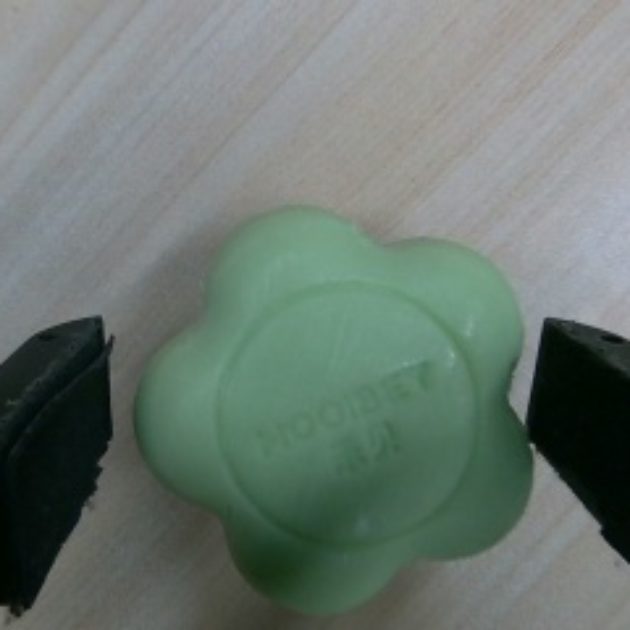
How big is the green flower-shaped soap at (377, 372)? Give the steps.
Real span ≈ 6.2 cm
Opposite edges: (247, 579), (458, 246)
Span in pixels = sqrt((458 - 247)^2 + (579 - 246)^2) = 394 px
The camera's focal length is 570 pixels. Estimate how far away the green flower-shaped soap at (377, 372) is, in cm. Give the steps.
Distance from the camera = focal length * real span / span in pixels = 570 * 6.2 / 394 = 9.0 cm
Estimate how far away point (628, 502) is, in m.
0.075
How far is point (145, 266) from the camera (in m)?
0.119
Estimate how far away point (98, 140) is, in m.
0.118
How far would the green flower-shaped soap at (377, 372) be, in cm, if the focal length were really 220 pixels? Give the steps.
Distance from the camera = focal length * real span / span in pixels = 220 * 6.2 / 394 = 3.5 cm
